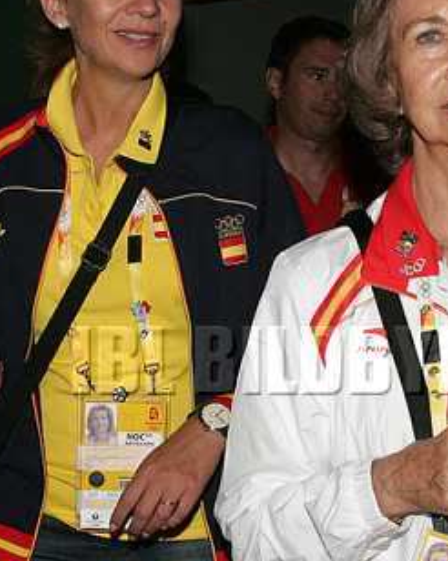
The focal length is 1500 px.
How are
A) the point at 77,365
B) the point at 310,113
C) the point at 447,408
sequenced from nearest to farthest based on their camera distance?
the point at 447,408
the point at 77,365
the point at 310,113

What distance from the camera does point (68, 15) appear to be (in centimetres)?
282

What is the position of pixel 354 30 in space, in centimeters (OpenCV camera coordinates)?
(21, -39, 238)

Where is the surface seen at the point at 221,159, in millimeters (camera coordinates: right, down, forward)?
(-5, -221, 2757)

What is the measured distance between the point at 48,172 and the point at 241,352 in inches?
19.0

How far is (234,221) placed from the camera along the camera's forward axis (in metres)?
2.71

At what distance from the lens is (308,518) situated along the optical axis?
2.00 m

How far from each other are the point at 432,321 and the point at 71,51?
1168mm

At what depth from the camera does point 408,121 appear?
2325 mm

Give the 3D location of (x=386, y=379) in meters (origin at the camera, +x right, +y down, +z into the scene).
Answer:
(0.22, 0.14, 2.03)

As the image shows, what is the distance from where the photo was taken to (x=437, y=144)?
2237mm

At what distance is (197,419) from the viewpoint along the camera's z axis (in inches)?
102

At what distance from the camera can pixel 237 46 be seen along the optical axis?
8.15 metres

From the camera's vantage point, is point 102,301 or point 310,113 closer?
point 102,301

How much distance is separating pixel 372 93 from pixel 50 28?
849mm

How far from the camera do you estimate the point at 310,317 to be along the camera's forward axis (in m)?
2.10

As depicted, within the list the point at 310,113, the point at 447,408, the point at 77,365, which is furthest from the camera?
the point at 310,113

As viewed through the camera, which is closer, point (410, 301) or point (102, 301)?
point (410, 301)

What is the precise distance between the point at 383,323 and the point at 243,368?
217 millimetres

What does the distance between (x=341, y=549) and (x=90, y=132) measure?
1.09 meters

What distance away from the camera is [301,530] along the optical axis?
2.00 meters

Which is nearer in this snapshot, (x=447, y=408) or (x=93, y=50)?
(x=447, y=408)

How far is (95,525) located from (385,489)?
0.79 metres
